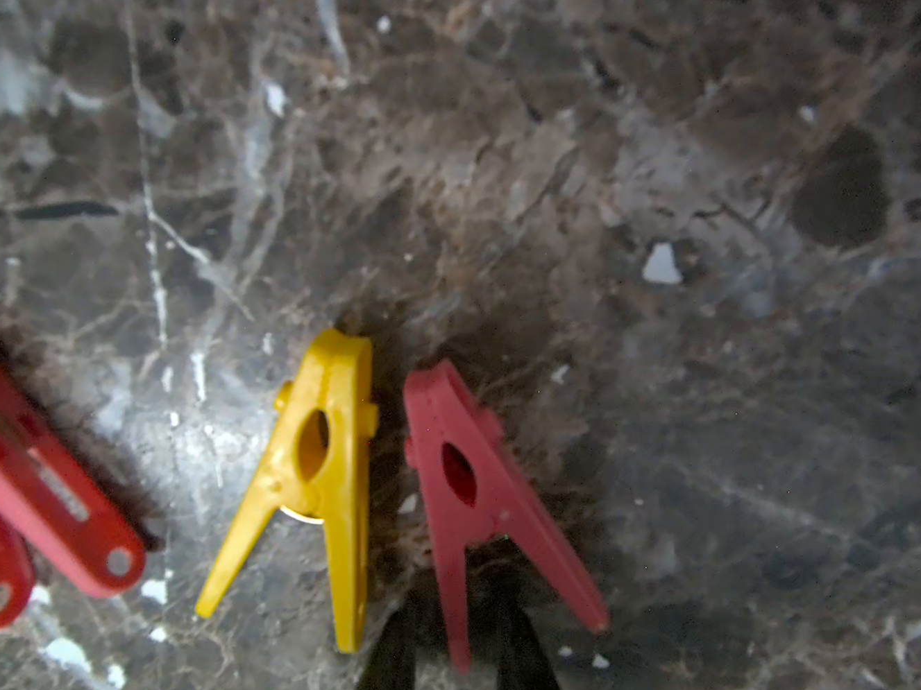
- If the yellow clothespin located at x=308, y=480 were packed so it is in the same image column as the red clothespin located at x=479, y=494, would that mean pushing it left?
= no
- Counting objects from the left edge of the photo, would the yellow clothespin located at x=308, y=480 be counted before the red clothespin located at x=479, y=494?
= yes
